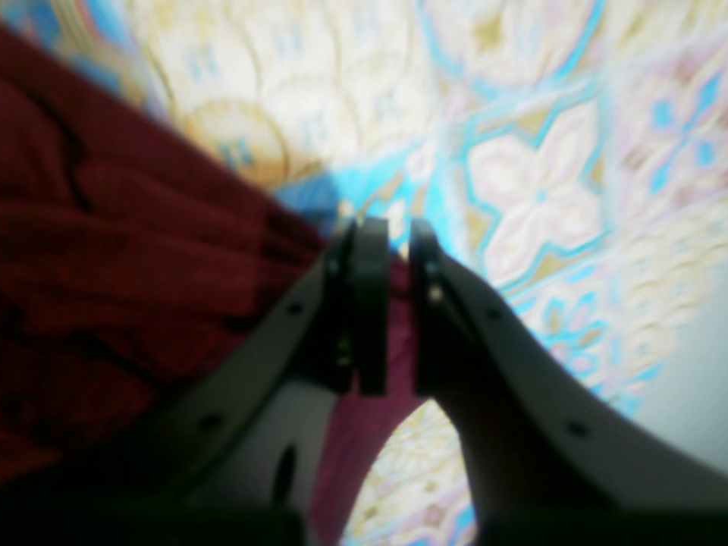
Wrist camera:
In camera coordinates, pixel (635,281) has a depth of 21.4 centimeters.
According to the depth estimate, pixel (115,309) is 12.9 centimeters from the camera.
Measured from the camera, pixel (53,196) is 11.9 centimeters away.
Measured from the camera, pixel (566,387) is 6.3 centimeters away.
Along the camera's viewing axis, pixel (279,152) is 14.4 centimeters out.
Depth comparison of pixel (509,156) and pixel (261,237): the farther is pixel (509,156).
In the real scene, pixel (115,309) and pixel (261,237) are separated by 4.7 centimeters, point to point.
